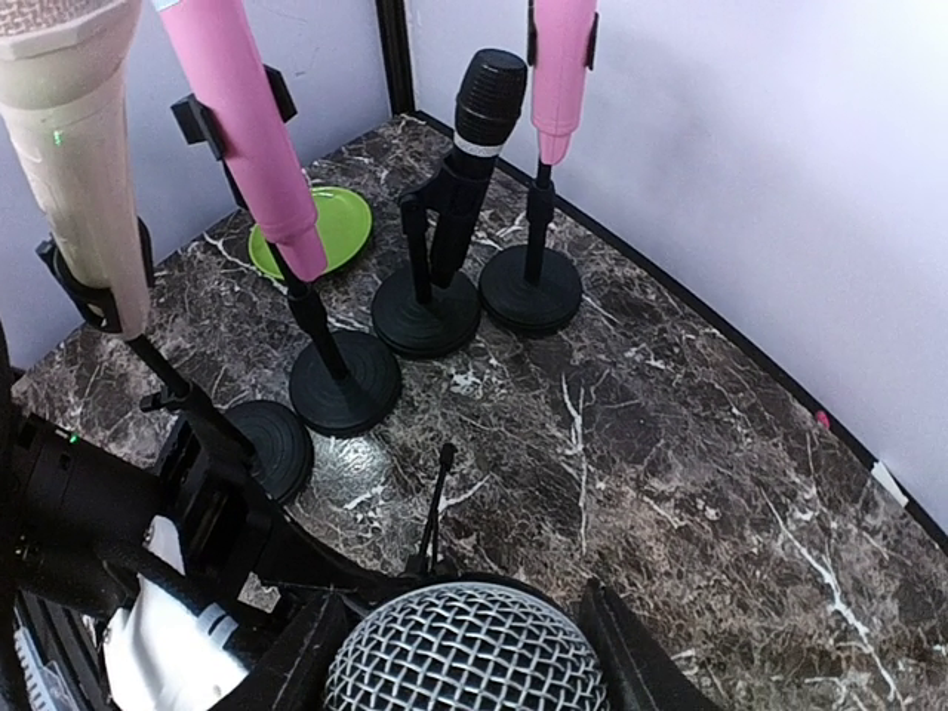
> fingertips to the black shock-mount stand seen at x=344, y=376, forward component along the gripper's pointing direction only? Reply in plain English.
Projected onto the approach axis, the distance from the fingertips to the black shock-mount stand seen at x=344, y=376 comes to 34.7 cm.
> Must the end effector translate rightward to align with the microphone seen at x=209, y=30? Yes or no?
no
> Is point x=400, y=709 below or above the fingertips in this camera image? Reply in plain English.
Point x=400, y=709 appears below the fingertips in the camera image.
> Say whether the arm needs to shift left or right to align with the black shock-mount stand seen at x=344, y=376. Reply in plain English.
In this image, the black shock-mount stand seen at x=344, y=376 sits on the gripper's left.
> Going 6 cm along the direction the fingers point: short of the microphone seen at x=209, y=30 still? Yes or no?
yes
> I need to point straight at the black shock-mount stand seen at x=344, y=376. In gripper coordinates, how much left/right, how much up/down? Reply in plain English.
To center the black shock-mount stand seen at x=344, y=376 on the tool axis, the gripper moves 10.9 cm left and 12.9 cm down.
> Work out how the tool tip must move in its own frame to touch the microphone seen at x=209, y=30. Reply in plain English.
Measured from the fingertips in gripper coordinates, the microphone seen at x=209, y=30 lies 10.1 cm left, 13.7 cm up and 13.4 cm forward.
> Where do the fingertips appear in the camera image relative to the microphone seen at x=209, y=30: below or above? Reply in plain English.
In the camera image, the fingertips are below the microphone seen at x=209, y=30.
